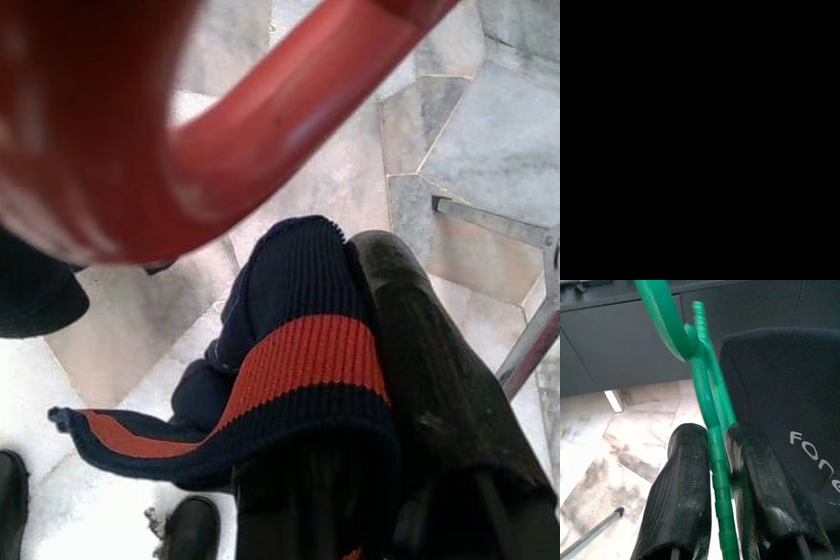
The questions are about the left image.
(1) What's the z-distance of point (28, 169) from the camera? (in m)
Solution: 0.122 m
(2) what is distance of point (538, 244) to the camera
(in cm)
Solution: 50.8 cm
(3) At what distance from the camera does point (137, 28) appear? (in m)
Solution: 0.113 m
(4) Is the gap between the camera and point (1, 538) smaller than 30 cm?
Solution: no
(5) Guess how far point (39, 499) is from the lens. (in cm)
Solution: 61.9 cm
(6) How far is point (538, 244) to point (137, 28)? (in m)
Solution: 0.501 m
